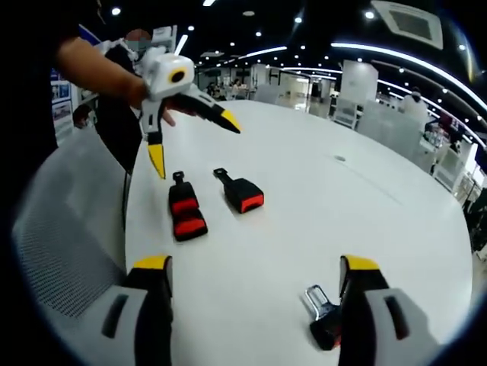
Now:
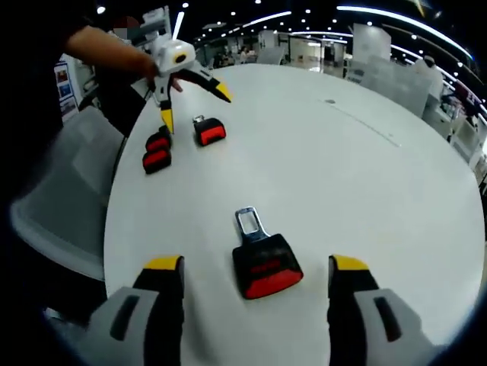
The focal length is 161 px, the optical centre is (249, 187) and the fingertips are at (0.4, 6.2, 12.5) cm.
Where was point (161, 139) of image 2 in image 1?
[190, 200]
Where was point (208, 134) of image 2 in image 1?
[248, 203]
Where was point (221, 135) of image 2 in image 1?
[259, 203]
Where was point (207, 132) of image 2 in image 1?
[248, 200]
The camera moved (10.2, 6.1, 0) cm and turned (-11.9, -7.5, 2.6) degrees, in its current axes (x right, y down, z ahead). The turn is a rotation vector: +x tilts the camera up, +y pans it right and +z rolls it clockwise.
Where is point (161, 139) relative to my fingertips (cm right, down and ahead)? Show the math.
Same point in image 1: (190, 200)
Lens distortion: too large to triangulate
Estimated depth ≈ 26.3 cm
Right of the camera ≈ -16.5 cm
Down from the camera ≈ -8.9 cm
From the fingertips = (right, down, depth) − fingertips = (-16.5, -8.9, 26.3) − (0.4, 6.2, 12.5) = (-16.9, -15.1, 13.8) cm
Between the fingers? no
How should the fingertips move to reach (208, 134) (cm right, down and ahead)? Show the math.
Same point in image 1: (248, 203)
Lens distortion: small
With the camera's turn undone = (248, 203) rotated by (11.9, 7.5, -2.6) degrees = (269, 169)
Shift in x = 269 − 208 = 61 px
Pixels from centre = 269 − 249 = 20 px
Depth = (focal length × move right − pixels from centre × move ahead) ÷ shift = (161 × 10.2 − 20 × 0) ÷ 61 = (1642.2 − 0) ÷ 61 = 1642.2 ÷ 61 = 26.9 cm
Right of the camera ≈ -7.1 cm
Down from the camera ≈ -9.3 cm
From the fingertips = (right, down, depth) − fingertips = (-7.1, -9.3, 26.9) − (0.4, 6.2, 12.5) = (-7.5, -15.5, 14.4) cm
Between the fingers? no
